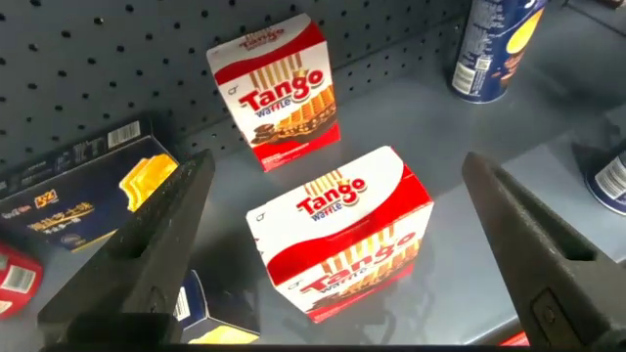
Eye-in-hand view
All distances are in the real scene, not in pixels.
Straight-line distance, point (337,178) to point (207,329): 12.9 centimeters.
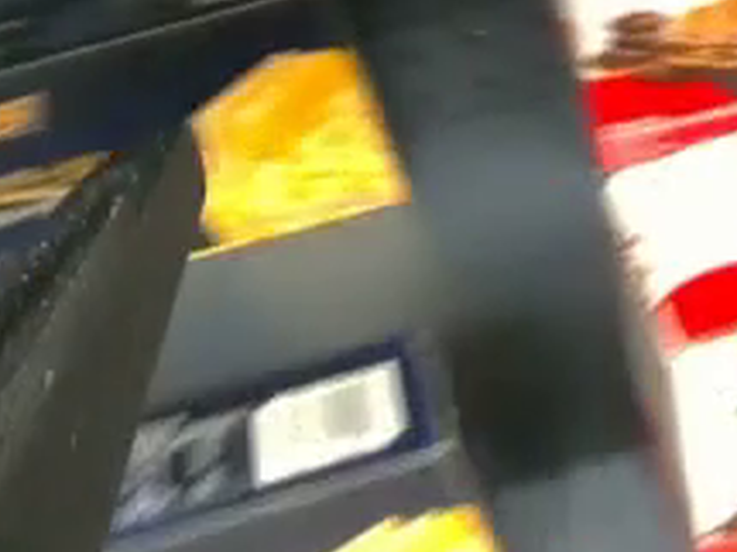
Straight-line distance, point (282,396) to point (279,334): 15.2 centimeters.
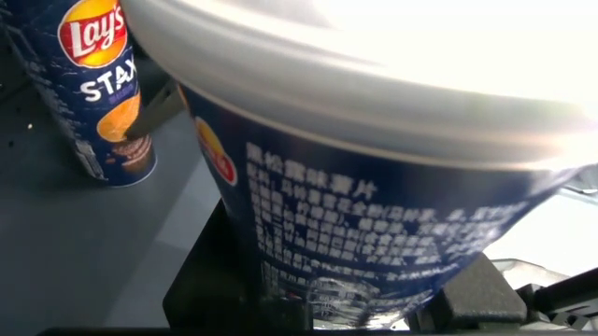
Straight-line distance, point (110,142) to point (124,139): 1.1 centimeters.
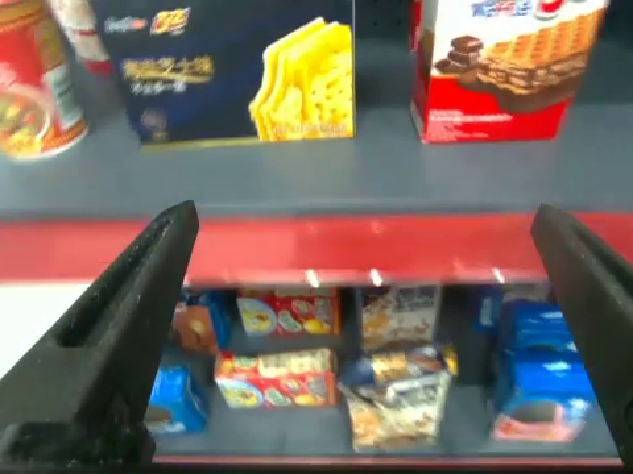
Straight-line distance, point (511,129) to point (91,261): 29.6 centimeters.
